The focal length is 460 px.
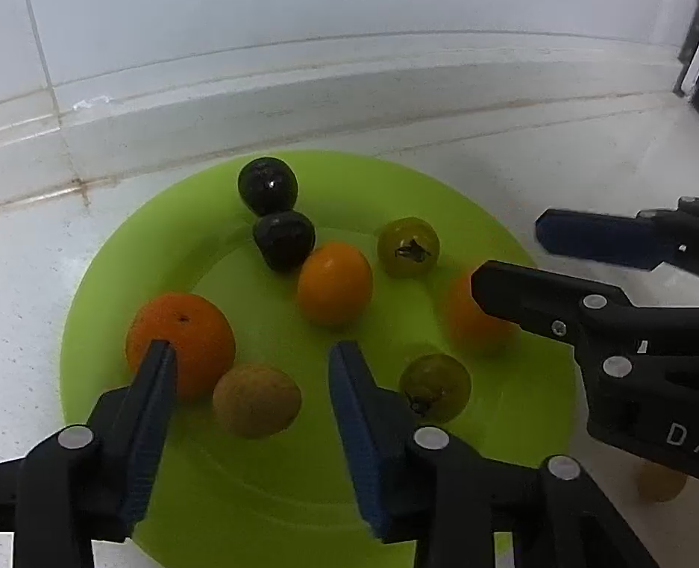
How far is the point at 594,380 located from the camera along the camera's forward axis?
92 millimetres

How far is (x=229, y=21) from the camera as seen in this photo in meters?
0.209

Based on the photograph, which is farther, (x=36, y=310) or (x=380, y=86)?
(x=380, y=86)

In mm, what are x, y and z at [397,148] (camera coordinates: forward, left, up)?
(288, -33, 86)

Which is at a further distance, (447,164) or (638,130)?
(638,130)

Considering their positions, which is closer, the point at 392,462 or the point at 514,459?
the point at 392,462

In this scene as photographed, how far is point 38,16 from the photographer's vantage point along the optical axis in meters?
0.153

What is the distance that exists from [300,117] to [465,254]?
0.429 ft

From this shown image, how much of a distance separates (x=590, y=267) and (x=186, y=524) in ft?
0.815

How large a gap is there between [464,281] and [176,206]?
0.448ft

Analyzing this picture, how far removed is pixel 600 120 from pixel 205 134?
0.356m

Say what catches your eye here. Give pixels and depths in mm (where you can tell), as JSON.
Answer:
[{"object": "big orange", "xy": [182, 342]}, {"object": "green plate", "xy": [259, 551], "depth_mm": 132}]

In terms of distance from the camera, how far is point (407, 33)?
26.8cm

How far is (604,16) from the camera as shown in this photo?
33.4 cm

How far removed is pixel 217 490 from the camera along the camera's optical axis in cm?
14.5

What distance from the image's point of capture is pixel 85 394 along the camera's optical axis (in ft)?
0.478

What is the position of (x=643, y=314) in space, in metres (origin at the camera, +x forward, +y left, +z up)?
(0.101, -0.077, -0.010)

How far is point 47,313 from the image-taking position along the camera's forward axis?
18.0 cm
